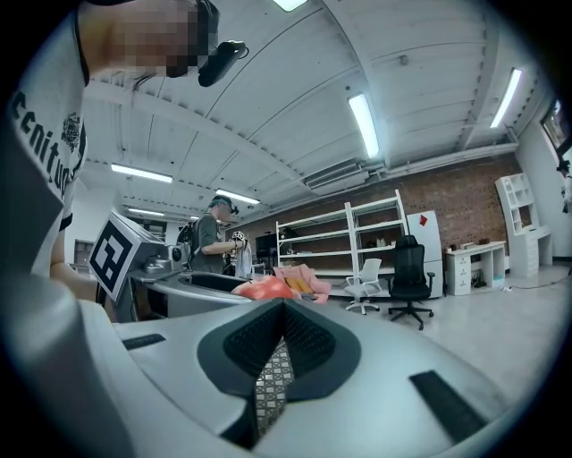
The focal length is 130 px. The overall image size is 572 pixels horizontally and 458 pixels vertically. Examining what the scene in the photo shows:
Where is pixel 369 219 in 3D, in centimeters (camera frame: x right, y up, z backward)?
(160.2, 17.4, -234.3)

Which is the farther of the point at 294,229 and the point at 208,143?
the point at 294,229

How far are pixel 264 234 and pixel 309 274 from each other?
259.3 cm

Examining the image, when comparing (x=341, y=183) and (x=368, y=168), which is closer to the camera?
(x=368, y=168)

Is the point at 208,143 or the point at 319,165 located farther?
the point at 319,165

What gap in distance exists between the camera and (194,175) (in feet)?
7.11

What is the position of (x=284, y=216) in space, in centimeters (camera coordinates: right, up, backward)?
(-2.7, 35.3, -373.5)

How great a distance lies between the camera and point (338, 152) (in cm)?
190.3

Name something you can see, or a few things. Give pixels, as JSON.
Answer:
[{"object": "apple", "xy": [264, 288]}]

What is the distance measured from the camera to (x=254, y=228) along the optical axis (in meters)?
4.59

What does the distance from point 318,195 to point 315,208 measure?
0.33 meters

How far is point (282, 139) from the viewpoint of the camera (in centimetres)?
165.4

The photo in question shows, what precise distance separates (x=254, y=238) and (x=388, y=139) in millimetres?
4279

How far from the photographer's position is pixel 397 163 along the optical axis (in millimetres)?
2018

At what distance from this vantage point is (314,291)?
1616 mm

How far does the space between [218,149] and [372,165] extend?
2.54 metres

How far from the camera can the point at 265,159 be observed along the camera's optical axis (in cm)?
184.5

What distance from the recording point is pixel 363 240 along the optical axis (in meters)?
2.35
